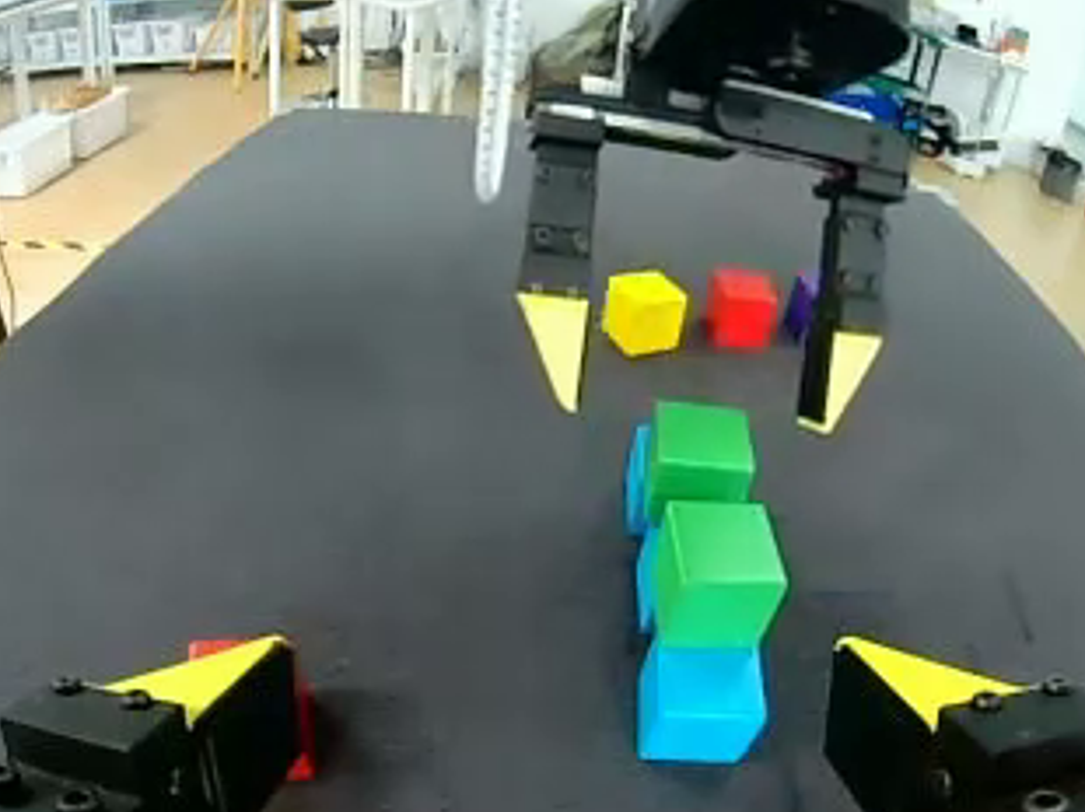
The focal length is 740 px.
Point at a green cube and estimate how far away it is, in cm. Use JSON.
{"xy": [719, 575], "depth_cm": 18.3}
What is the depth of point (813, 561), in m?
0.269
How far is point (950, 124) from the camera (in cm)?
377.8
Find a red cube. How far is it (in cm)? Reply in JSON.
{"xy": [743, 295], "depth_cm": 37.8}
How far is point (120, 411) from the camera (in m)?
0.283
